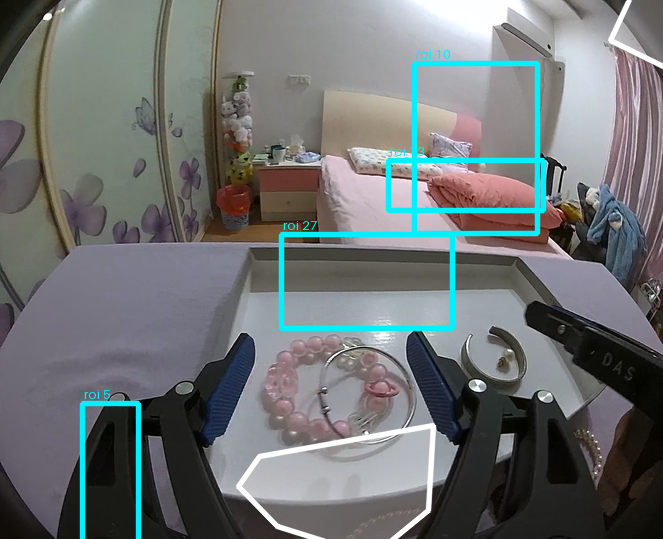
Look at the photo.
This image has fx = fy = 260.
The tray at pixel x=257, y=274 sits 9.6 inches from the camera.
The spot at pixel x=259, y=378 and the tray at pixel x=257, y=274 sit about 4.2 inches from each other.
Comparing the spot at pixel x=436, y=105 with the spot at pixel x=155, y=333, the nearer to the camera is the spot at pixel x=155, y=333.
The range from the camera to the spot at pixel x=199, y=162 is 60.8 inches.
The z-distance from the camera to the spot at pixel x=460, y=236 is 41.8 inches.
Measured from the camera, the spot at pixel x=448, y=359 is 3.4 inches away.
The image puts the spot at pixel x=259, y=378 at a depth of 6.6 inches.
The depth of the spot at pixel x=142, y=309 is 8.0 inches.
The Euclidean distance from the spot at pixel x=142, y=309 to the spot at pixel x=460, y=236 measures 46.5 inches.
